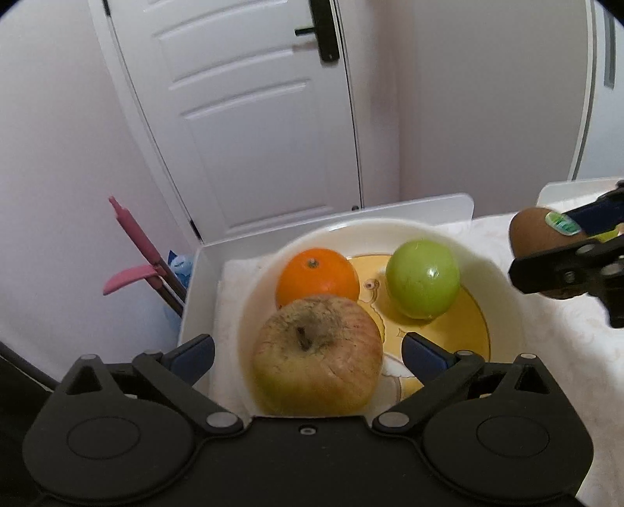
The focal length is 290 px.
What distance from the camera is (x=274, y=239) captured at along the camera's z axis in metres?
0.258

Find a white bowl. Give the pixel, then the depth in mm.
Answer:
(503, 296), 172 mm

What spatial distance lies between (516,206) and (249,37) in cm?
93.1

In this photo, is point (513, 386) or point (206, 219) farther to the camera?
point (206, 219)

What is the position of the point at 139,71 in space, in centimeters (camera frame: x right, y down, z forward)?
(-59.3, -69.7, 71.9)

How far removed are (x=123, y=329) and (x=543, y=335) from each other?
889 millimetres

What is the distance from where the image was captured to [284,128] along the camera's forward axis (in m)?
0.987

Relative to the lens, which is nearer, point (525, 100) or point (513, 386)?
point (513, 386)

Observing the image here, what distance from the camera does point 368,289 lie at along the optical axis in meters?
0.230

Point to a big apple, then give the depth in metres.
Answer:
[317, 361], 0.127 metres

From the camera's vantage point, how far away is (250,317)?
0.662ft

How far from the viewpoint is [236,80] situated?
32.70 inches

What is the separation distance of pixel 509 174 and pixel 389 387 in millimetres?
577

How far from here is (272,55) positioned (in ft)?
2.571

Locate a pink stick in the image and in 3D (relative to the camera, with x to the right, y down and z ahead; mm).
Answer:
[137,240], at (-227, -39, 338)

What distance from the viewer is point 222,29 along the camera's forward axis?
0.684 metres

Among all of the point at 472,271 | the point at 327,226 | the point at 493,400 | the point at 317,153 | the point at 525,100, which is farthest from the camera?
the point at 317,153

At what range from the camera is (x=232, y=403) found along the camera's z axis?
177 mm

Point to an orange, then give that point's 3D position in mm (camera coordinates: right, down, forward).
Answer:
(317,275), at (6, 4, 191)

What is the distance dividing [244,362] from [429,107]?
0.907 m

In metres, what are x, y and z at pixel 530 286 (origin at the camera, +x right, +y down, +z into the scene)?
(0.103, 0.008, 0.106)

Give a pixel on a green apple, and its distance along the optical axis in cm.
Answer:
(423, 278), 17.4 cm
